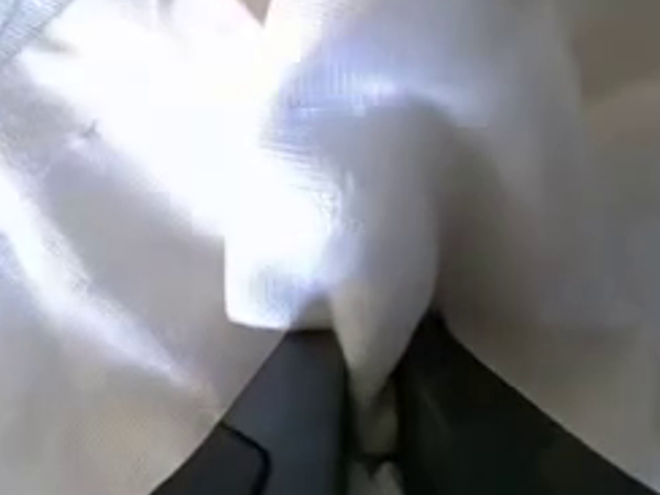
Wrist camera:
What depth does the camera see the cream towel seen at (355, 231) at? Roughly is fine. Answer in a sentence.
From the viewpoint of this photo, the cream towel seen at (355, 231) is 0.09 meters away.

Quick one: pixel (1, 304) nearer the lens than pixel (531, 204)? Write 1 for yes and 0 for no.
0

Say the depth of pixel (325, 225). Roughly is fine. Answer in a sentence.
The estimated depth of pixel (325, 225) from the camera is 0.09 meters.

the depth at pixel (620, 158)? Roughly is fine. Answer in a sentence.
By my estimate, pixel (620, 158) is 0.11 meters from the camera.

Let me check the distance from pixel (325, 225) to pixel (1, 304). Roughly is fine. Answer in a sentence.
A straight line from pixel (325, 225) to pixel (1, 304) would be 0.06 meters long.

